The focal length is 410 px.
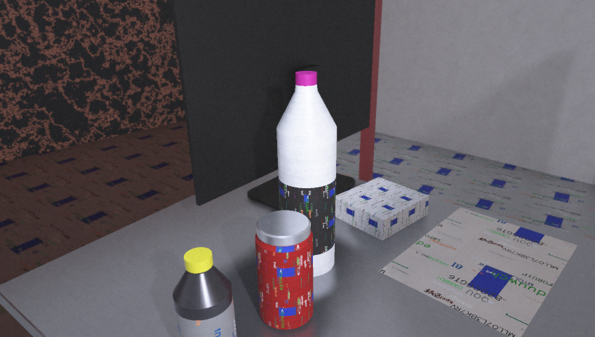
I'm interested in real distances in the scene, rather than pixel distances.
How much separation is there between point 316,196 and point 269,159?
249 mm

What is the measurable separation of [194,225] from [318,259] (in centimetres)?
28.7

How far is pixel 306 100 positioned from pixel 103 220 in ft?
6.993

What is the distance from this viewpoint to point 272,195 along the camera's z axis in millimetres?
892

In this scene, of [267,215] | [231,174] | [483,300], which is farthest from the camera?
[231,174]

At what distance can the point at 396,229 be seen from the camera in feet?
2.480

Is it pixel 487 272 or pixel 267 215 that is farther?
pixel 487 272

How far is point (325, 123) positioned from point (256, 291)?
27.1 cm

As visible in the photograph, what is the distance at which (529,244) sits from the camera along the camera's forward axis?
0.715 m

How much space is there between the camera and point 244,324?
551 millimetres

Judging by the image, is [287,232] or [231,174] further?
[231,174]

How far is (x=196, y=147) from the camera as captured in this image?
665mm

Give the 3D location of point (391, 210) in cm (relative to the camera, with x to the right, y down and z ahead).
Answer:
(17.4, 7.7, 75.0)

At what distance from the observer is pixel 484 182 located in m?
2.716

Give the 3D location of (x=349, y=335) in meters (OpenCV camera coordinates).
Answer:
(0.068, 0.217, 0.530)

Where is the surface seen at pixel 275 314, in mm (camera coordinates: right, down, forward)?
(-29, 188, 526)

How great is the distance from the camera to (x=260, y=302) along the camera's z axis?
0.543m

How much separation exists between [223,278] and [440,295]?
0.331 meters

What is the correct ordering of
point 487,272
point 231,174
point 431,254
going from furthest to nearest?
point 231,174, point 431,254, point 487,272

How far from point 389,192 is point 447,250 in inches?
6.47

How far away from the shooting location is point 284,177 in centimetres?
59.5

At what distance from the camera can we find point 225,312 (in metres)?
0.450

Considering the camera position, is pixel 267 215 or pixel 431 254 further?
pixel 431 254
